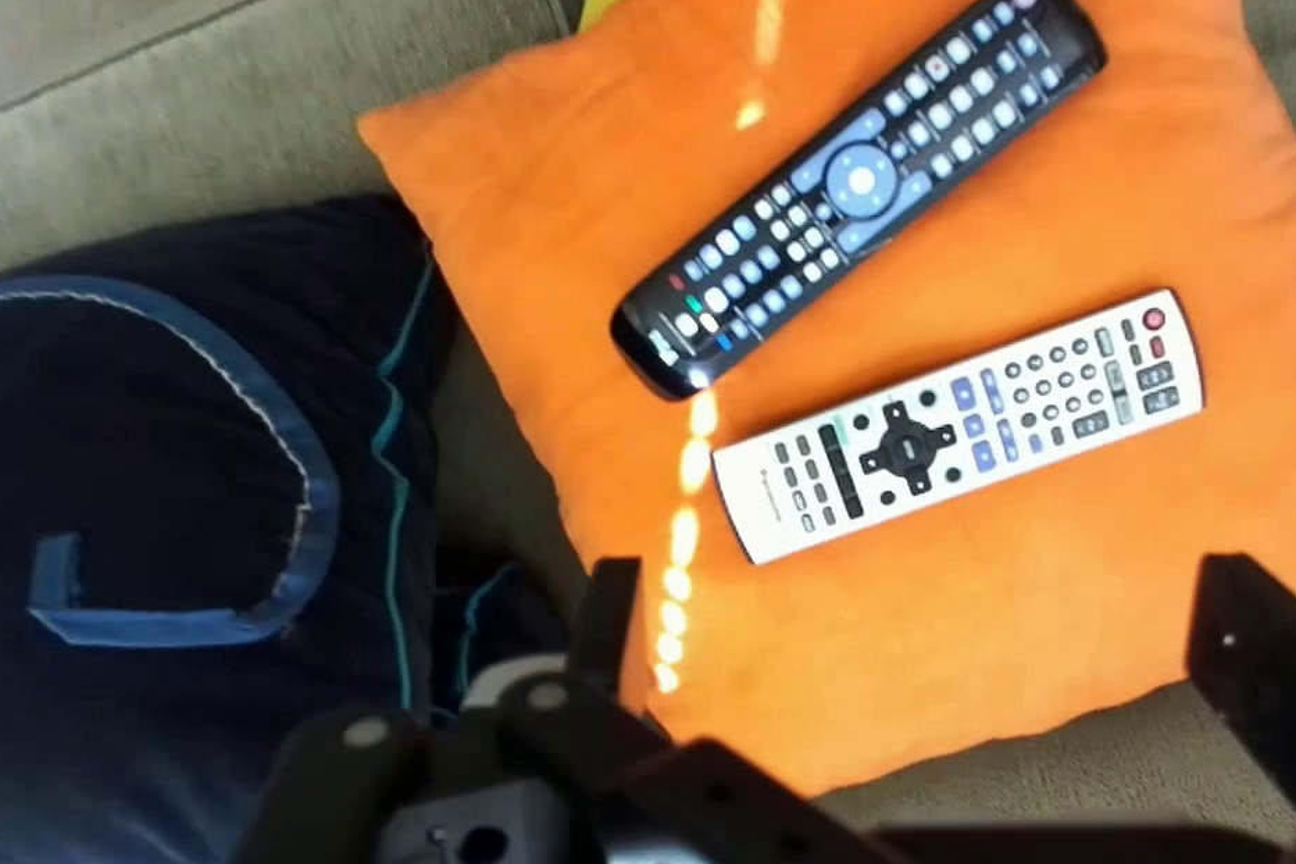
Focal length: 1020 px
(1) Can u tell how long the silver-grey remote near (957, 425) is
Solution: 0.194 metres.
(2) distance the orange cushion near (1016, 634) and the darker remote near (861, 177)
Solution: It's about 0.198 metres.
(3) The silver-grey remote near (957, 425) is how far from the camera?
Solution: Maybe 0.400 metres.
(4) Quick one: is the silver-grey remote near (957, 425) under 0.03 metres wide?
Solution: No.
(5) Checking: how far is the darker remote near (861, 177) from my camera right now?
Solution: Estimated at 0.378 metres.
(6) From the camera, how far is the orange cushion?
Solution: Somewhere near 0.427 metres.
